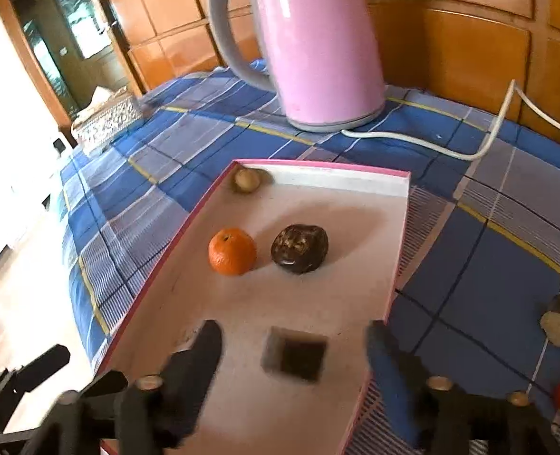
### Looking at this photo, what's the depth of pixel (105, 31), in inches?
53.3 inches.

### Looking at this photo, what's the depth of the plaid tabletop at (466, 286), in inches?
7.3 inches.

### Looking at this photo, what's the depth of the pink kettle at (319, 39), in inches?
10.6 inches.

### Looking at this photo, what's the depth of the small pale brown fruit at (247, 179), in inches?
11.6 inches.

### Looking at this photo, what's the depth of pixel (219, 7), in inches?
10.7 inches.

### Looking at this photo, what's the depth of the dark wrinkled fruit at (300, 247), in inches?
8.4 inches.

